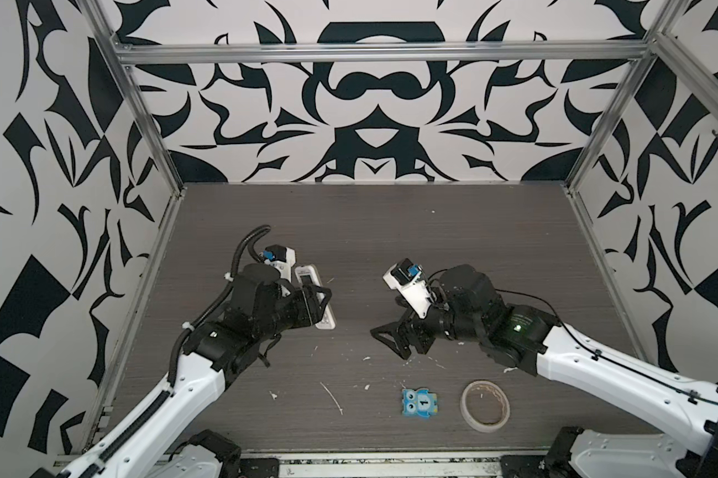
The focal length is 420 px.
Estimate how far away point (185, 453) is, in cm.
62.0
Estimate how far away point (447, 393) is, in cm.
84.6
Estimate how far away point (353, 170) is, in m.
1.241
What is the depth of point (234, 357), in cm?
55.7
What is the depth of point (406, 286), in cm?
66.0
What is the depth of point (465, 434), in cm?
81.0
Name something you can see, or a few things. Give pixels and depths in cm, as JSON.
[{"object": "blue owl figure", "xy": [423, 402], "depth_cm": 82.9}]
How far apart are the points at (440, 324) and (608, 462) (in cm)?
29.1
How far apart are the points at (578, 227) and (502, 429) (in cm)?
61.8
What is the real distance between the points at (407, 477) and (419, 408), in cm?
11.9
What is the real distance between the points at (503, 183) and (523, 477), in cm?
79.3
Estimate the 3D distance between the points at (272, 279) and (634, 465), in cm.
54.0
